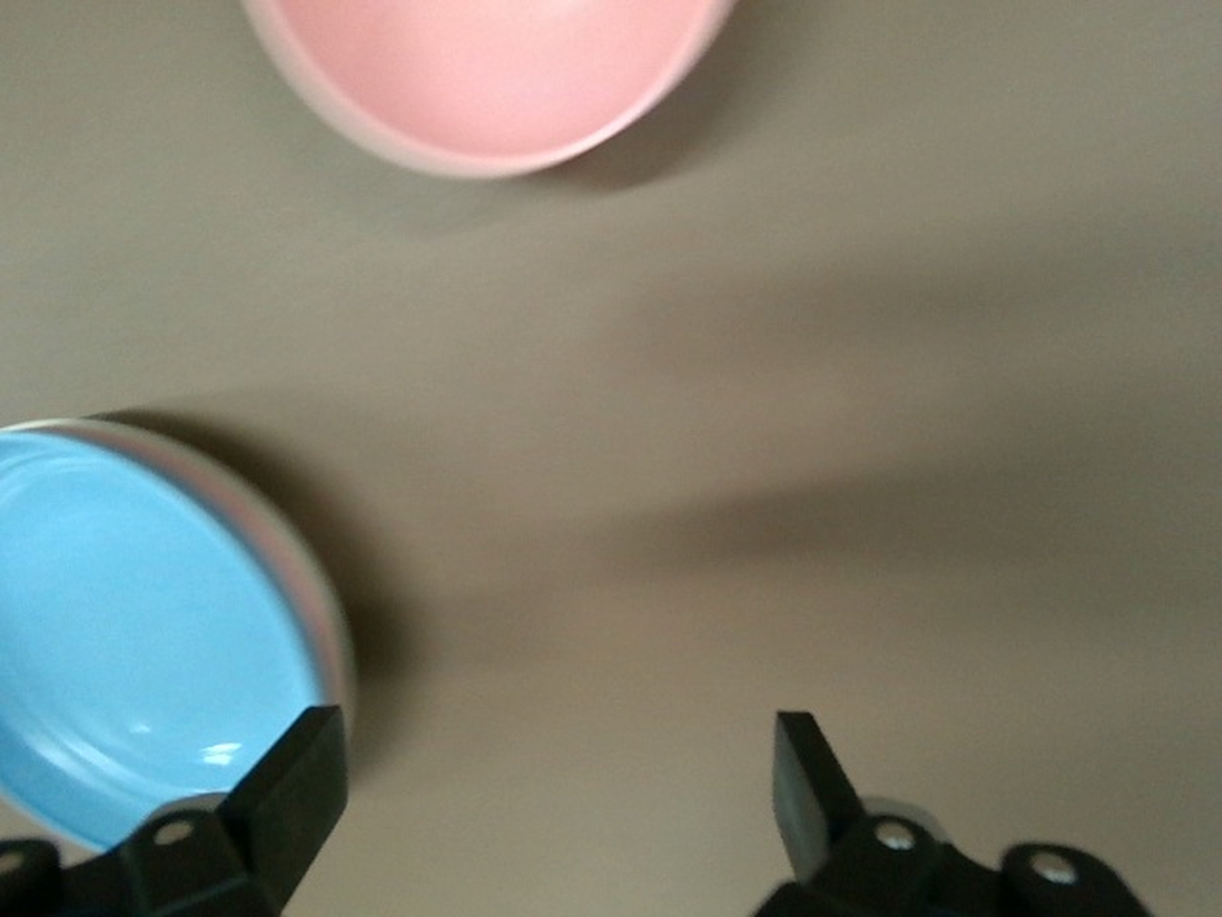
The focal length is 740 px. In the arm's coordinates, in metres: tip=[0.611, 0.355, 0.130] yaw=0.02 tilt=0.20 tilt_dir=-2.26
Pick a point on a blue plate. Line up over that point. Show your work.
Blue plate: pixel (134, 633)
Going straight down, the gripper lands at: (626, 533)
Offset right in the image ≈ -0.202 m
Offset up in the image ≈ -0.044 m
Image right, in the arm's axes = (cos(yaw), sin(yaw)) = (cos(0.02), sin(0.02)) = (1.000, 0.020)
Image up, in the arm's axes = (-sin(yaw), cos(yaw)) = (-0.020, 1.000)
Move = offset right · image right + offset up · image up = -0.202 · (1.000, 0.020) + (-0.044) · (-0.020, 1.000) = (-0.201, -0.048) m
Goal = tip + move = (0.611, 0.355) + (-0.201, -0.048) = (0.410, 0.307) m
Distance to move = √((-0.201)² + (-0.048)²) = 0.207 m
Lined up before the move (within 0.02 m)? 0.207 ≥ 0.02, so no
